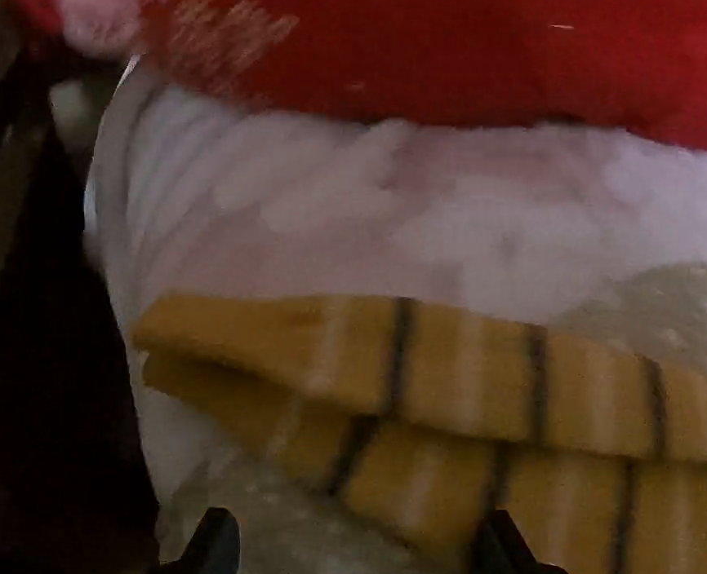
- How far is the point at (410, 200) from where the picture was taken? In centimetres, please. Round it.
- approximately 21 centimetres
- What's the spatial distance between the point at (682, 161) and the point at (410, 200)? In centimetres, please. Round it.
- approximately 19 centimetres
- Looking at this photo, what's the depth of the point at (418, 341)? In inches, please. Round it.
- approximately 6 inches
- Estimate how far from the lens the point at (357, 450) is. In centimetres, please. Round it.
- approximately 12 centimetres
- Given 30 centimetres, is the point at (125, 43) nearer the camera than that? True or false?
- true
